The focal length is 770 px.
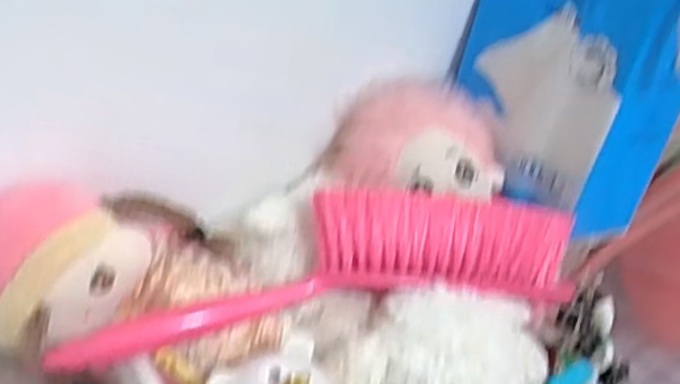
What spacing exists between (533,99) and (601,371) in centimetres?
22.6

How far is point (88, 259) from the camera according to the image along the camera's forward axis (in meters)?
0.498

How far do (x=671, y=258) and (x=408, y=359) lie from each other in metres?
0.534

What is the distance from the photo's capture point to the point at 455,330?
52.0cm

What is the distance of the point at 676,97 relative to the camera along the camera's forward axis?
1.920 ft

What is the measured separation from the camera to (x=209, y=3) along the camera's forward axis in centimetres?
100.8

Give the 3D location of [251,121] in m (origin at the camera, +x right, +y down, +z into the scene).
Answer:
(-0.117, -0.093, 1.028)

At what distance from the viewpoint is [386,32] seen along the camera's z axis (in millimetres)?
1079

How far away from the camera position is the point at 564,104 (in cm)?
60.7

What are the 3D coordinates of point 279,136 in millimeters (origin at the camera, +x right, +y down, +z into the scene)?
(-81, -75, 1033)

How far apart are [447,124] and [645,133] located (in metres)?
0.153

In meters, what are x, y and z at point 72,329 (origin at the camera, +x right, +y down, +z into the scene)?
(-0.178, 0.092, 0.520)

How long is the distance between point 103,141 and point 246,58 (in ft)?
0.713

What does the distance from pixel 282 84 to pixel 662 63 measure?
57.9 centimetres

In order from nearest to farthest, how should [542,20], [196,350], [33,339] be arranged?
[33,339] → [196,350] → [542,20]

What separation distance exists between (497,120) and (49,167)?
535mm

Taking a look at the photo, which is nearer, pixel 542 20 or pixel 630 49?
pixel 630 49

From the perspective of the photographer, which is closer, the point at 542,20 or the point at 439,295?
the point at 439,295

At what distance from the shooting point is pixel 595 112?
0.581m

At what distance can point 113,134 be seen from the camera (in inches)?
37.19

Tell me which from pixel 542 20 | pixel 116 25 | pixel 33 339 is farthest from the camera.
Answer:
pixel 116 25

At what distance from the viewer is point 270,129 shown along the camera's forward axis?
1029 mm

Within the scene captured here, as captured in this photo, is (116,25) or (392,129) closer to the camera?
(392,129)
